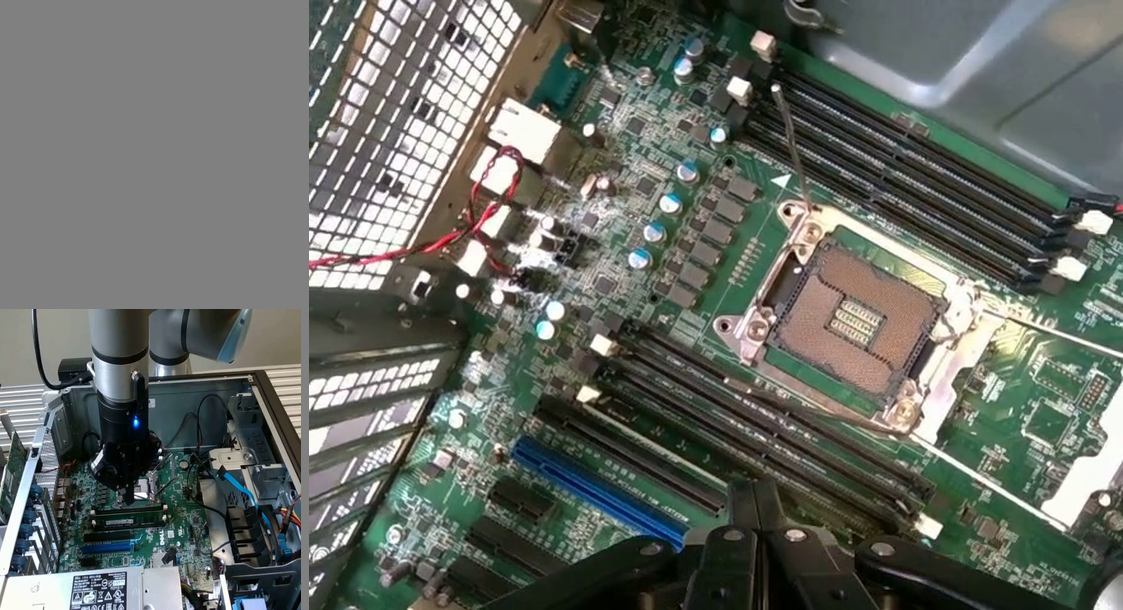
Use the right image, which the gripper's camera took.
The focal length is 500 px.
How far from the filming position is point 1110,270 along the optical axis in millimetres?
208

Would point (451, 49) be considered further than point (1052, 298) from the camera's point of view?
No

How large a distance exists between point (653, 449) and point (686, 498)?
25 millimetres

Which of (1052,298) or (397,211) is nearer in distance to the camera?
(397,211)

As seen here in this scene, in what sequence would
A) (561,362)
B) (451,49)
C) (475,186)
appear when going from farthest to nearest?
(561,362), (475,186), (451,49)

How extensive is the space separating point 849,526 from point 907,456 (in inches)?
1.50

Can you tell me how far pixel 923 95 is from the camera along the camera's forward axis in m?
0.20

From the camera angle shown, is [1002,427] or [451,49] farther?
[1002,427]

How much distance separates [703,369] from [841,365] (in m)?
0.06

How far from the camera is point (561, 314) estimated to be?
20.9cm

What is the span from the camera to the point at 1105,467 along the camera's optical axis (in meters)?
0.16

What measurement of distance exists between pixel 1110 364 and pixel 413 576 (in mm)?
315

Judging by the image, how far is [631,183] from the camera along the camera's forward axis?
0.711 feet

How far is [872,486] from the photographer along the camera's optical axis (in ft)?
0.68

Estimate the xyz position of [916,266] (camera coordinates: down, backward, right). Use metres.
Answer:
(-0.019, -0.210, 0.085)

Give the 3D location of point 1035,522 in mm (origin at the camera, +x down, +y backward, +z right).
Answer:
(90, -209, 136)

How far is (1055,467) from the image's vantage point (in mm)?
208

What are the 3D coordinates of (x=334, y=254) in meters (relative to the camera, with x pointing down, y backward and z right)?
(-0.018, -0.154, -0.119)

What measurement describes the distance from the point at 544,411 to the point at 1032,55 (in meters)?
0.22

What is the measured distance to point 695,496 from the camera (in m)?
0.21

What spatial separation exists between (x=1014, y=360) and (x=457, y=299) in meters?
0.24

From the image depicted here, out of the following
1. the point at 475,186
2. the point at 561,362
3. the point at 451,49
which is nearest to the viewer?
the point at 451,49

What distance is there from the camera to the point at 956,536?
0.21 metres
